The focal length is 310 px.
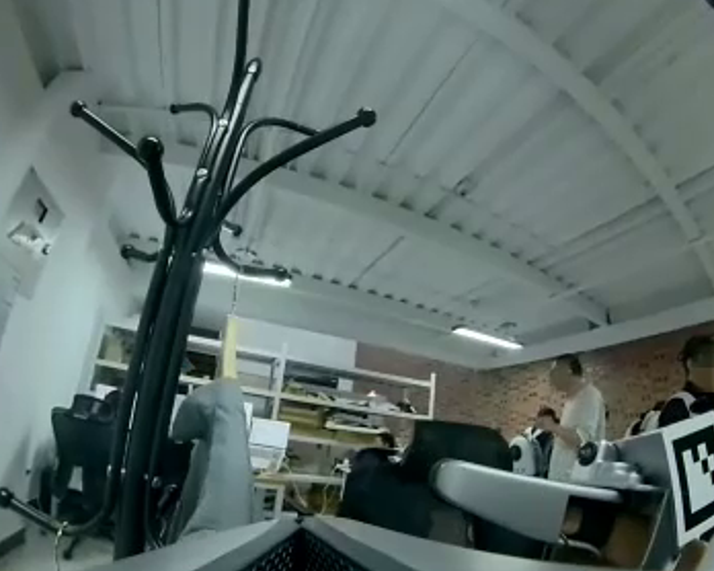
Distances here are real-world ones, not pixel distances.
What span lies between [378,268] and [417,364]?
7.130ft

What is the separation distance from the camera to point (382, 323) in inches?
171.20

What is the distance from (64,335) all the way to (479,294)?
411.8 cm

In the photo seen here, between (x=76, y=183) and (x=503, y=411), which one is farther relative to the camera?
(x=503, y=411)

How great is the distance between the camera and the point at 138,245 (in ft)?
9.69

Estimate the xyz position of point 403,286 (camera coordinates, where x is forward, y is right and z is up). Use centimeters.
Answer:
(375.2, 54.2, -0.7)

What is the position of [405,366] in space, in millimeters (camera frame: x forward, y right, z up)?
(4803, 778, -1240)

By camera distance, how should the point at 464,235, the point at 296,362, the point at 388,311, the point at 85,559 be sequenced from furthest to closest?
the point at 388,311, the point at 296,362, the point at 464,235, the point at 85,559

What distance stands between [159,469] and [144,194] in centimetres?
288.2

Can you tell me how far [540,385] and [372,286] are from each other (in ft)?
9.20

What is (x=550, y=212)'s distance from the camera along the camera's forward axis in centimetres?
237.2

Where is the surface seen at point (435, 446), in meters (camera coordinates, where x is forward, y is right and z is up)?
(0.799, 0.237, -0.436)

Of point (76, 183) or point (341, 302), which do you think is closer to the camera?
point (76, 183)

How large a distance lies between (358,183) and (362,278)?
146.2 cm

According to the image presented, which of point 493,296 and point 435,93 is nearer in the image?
point 435,93

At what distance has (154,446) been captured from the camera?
0.22 meters

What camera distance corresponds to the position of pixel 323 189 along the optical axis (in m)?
2.27

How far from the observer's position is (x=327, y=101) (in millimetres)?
1749

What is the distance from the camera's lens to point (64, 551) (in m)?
0.89

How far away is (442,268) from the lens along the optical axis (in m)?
3.31

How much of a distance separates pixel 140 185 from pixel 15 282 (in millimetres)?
1842

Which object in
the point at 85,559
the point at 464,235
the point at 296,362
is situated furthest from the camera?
the point at 296,362

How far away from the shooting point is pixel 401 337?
4428mm
